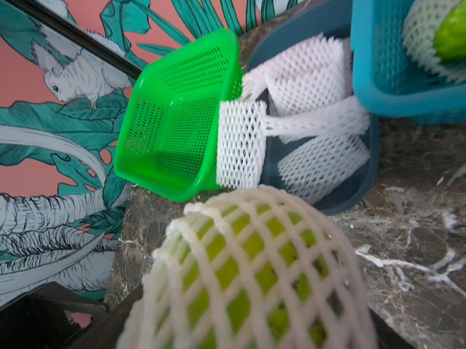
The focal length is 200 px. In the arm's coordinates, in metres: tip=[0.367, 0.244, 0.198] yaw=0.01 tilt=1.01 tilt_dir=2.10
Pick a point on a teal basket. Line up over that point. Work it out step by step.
Teal basket: pixel (390, 96)
Going straight down, the gripper lands at: (336, 273)
Offset right in the picture ~ 0.081 m
Offset up in the picture ~ 0.115 m
Picture right, in the arm's axes = (cos(yaw), sin(yaw)) = (cos(0.01), sin(0.01)) = (1.000, 0.010)
Picture up, in the arm's axes = (-sin(yaw), cos(yaw)) = (-0.010, 1.000)
Move = offset right * picture right + offset up * picture up = 0.081 * (1.000, 0.010) + 0.115 * (-0.010, 1.000) = (0.080, 0.116) m
New position = tip + move = (0.367, 0.244) + (0.080, 0.116) = (0.447, 0.360) m
Distance to move = sqrt(0.080**2 + 0.116**2) = 0.141 m
Lined up before the move (within 0.02 m)? 0.141 >= 0.02, so no
